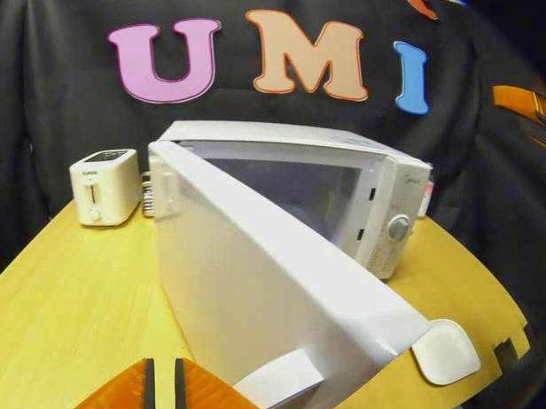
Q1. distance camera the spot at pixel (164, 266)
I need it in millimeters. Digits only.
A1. 345

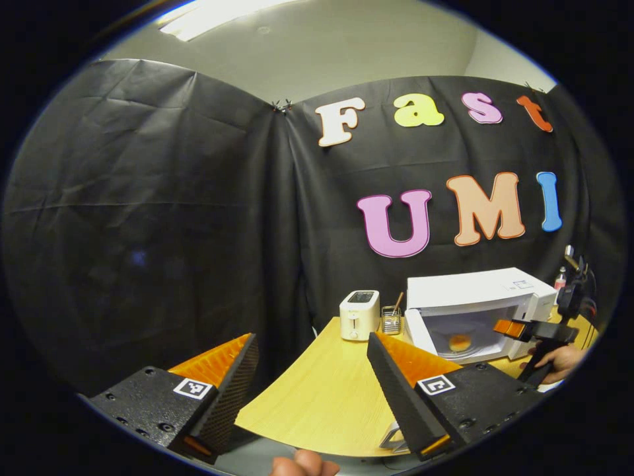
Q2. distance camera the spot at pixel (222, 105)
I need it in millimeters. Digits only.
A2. 648

